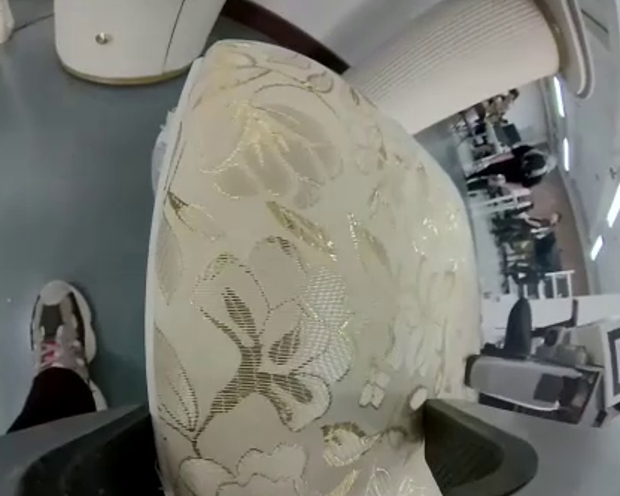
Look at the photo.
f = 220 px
How distant is the surface at 111,373 from the surface at 137,130? Answer in centimeters. Just the number.

46.1

Which one is more in the foreground, the surface at 125,122 or the surface at 109,320?

surface at 109,320

What is the Euclidean distance between the surface at 109,320 and the surface at 124,222? Answer in centimeters. Just the number.

16.9

